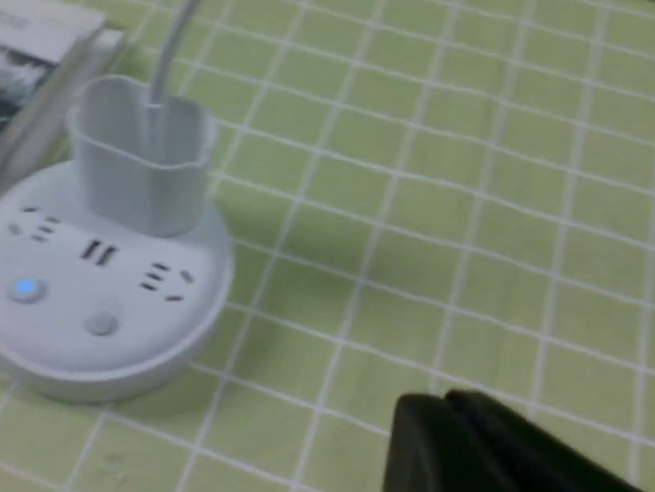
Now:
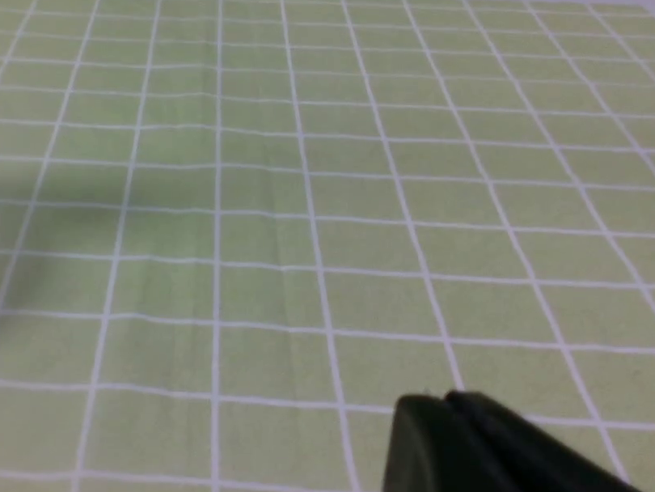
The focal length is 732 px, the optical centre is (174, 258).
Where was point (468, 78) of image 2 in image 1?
out of view
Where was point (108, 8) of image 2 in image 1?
out of view
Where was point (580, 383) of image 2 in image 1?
out of view
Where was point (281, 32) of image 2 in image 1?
[589, 58]
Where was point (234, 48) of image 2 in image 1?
[527, 71]
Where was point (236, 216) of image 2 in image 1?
[468, 322]
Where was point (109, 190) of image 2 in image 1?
[350, 253]
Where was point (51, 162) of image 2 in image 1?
[302, 203]
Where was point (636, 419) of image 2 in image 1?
out of view
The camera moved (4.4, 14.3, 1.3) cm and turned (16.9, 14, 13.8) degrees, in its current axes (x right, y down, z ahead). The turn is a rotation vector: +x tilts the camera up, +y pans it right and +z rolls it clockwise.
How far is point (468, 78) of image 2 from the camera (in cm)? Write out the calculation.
Match in image 1: out of view, so can't triangulate
Depth ≈ 50.0 cm
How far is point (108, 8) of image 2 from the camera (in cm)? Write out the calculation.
Match in image 1: out of view, so can't triangulate
Depth ≈ 57.6 cm
